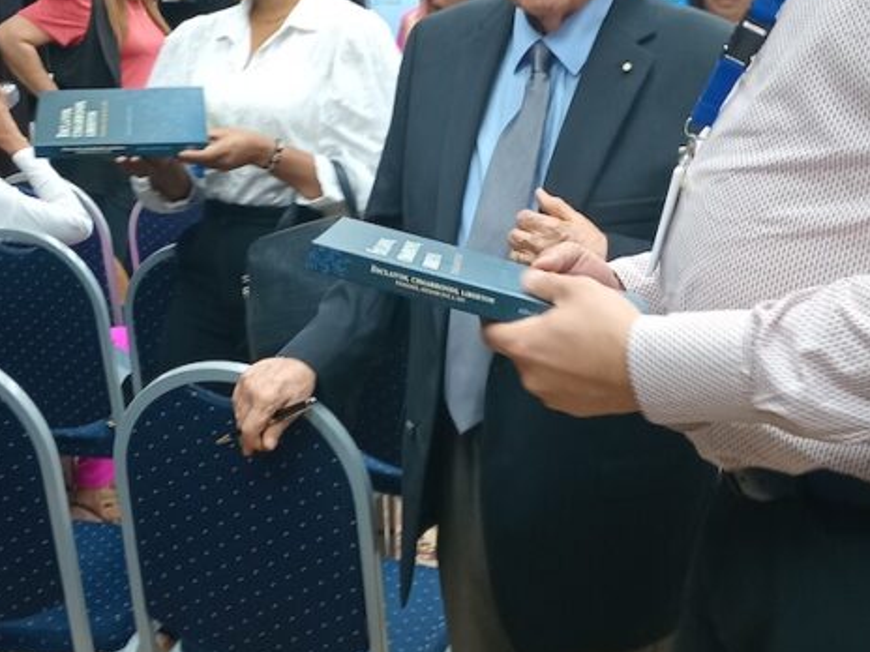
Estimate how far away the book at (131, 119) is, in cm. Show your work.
Endpoints: (31, 127), (207, 121)
Real span ≈ 27.4 cm
Span in the image = √((207 - 31)² + (127 - 121)²) = 176 px
Focal length ≈ 1190 px
Distance from the camera = focal length · real span / span in the image = 1190 · 27.4 / 176 = 185.3 cm
